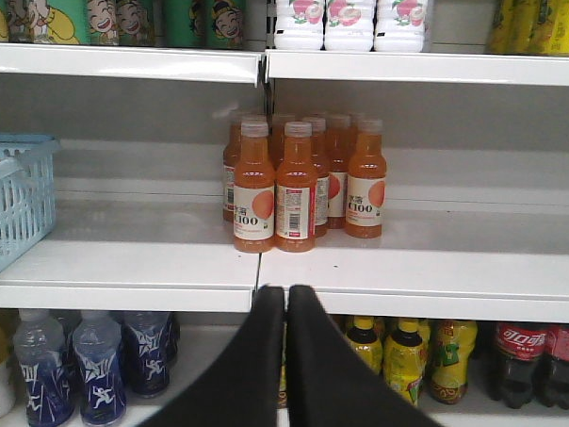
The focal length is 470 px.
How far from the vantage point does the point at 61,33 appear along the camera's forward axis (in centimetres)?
53.9

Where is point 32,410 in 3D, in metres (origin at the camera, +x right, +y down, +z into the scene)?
(-0.394, 0.308, 0.744)

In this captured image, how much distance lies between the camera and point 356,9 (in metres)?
0.57

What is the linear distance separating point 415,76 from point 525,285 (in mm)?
342

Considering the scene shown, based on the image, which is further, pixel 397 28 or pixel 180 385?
pixel 180 385

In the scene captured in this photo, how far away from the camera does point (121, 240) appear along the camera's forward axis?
2.447ft

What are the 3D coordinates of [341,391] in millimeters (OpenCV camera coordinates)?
(9, 27, 72)

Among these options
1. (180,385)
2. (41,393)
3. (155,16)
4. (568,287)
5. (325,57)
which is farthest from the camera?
(180,385)

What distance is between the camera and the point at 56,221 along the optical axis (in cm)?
78.0

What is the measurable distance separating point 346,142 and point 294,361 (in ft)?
2.36

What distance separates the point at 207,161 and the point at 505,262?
1.814ft

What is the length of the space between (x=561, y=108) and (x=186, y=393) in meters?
0.98

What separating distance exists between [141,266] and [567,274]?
61.0 centimetres

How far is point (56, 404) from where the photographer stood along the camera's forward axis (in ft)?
2.47

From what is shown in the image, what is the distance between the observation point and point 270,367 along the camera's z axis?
0.08 metres

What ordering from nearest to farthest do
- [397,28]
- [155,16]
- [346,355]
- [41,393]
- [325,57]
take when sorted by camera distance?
[346,355], [325,57], [397,28], [41,393], [155,16]

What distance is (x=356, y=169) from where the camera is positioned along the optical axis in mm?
760

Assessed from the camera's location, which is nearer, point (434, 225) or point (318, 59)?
point (318, 59)

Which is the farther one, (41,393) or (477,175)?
(477,175)

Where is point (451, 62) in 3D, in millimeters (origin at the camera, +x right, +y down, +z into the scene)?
(180, -163, 502)

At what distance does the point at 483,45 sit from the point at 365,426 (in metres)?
0.91

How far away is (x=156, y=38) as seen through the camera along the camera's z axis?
815 millimetres

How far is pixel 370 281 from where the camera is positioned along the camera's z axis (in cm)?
64.2
